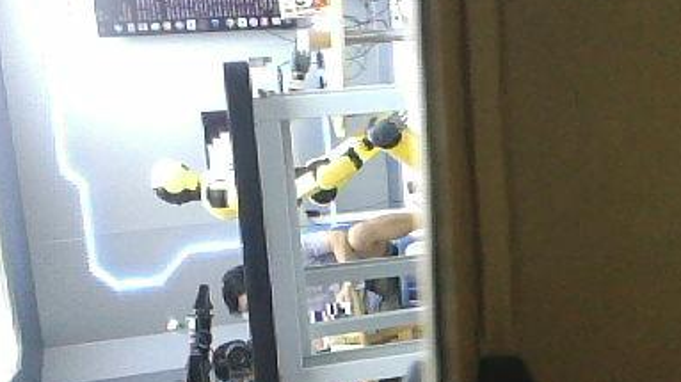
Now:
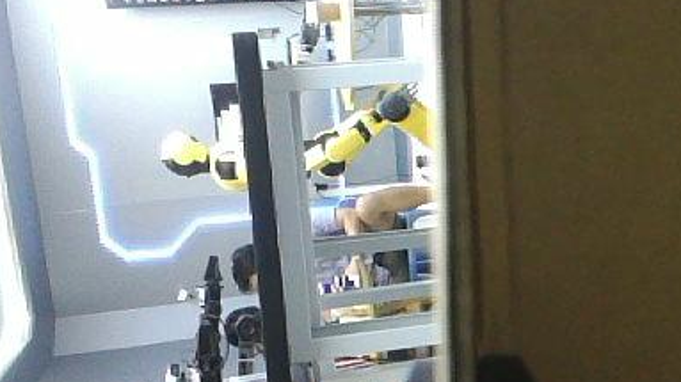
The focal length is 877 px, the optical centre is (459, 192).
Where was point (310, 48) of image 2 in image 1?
[301, 76]
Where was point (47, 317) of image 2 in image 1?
[34, 348]
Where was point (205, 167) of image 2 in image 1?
[196, 195]
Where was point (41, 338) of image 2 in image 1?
[29, 369]
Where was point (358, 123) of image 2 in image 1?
[349, 150]
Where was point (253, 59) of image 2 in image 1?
[244, 87]
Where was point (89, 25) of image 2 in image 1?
[81, 54]
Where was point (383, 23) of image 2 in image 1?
[374, 51]
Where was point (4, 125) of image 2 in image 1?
out of view
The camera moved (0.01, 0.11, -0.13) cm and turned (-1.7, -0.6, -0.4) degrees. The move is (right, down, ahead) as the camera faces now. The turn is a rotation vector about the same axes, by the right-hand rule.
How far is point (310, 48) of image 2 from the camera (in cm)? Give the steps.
In image 1: (301, 76)
Lens distortion: small
Without the rotation = (301, 76) rotated by (1.7, 0.6, 0.4) degrees = (311, 49)
Shift in x = 311 - 310 = 1 px, too small to triangulate
Depth by eye ~ 356.6 cm
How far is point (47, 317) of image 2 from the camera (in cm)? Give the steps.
In image 1: (34, 348)
Lens distortion: small
Without the rotation = (34, 348) rotated by (1.7, 0.6, 0.4) degrees = (46, 318)
Shift in x = 46 - 47 = -1 px, too small to triangulate
Depth by eye ~ 487.7 cm
